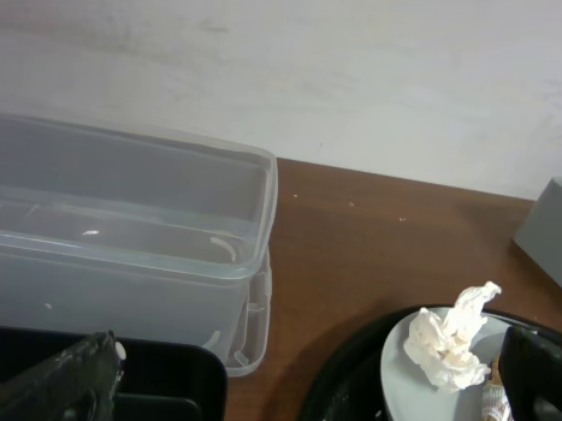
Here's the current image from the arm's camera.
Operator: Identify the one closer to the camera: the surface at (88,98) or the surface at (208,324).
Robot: surface at (208,324)
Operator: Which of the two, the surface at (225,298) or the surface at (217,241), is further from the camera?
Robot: surface at (217,241)
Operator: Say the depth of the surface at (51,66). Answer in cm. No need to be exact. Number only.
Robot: 55
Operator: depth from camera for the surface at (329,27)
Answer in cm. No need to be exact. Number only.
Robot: 54
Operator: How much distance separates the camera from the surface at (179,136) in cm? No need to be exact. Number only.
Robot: 38
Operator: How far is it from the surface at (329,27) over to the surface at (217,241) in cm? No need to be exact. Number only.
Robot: 34
